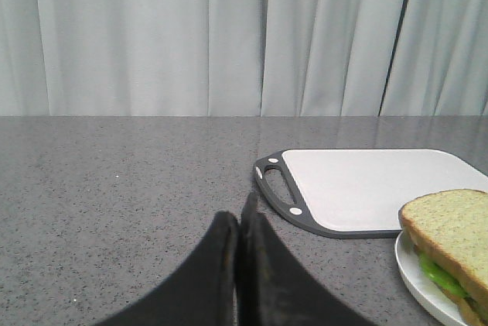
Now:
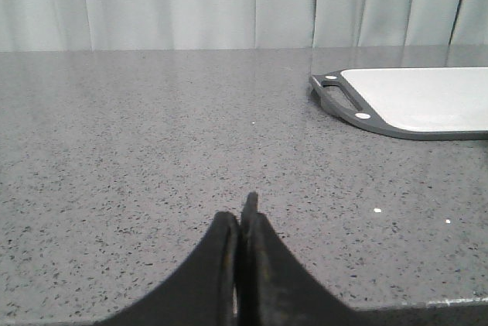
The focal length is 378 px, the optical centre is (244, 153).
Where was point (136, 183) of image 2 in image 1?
[94, 297]
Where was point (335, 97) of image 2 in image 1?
[275, 184]
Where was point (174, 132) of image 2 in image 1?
[129, 230]
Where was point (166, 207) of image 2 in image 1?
hidden
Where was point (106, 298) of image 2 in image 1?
out of view
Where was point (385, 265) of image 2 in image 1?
out of view
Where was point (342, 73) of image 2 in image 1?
[283, 154]
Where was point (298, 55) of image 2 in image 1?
[247, 126]
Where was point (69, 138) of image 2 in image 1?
[30, 239]
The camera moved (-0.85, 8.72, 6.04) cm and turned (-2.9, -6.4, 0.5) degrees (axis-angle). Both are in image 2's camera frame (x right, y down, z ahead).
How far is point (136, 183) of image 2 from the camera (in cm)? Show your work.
Match in image 1: (94, 297)
Lens distortion: small
Corrected for the turn = (94, 297) rotated by (2.9, 6.4, -0.5) degrees = (144, 272)
Parallax in y = 272 - 183 = 89 px
Pixels from centre = 272 - 153 = 119 px
Depth = (focal length * move down - pixels from centre * move ahead) / parallax = (378 * 8.72 - 119 * 6.04) / 89 = (3296.16 - 718.76) / 89 = 2577.4 / 89 = 29.0 cm
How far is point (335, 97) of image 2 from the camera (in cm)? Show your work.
Match in image 1: (275, 184)
Lens distortion: small
Corrected for the turn = (275, 184) rotated by (2.9, 6.4, -0.5) degrees = (318, 165)
Parallax in y = 165 - 97 = 68 px
Pixels from centre = 165 - 153 = 12 px
Depth = (focal length * move down - pixels from centre * move ahead) / parallax = (378 * 8.72 - 12 * 6.04) / 68 = (3296.16 - 72.48) / 68 = 3223.68 / 68 = 47.4 cm
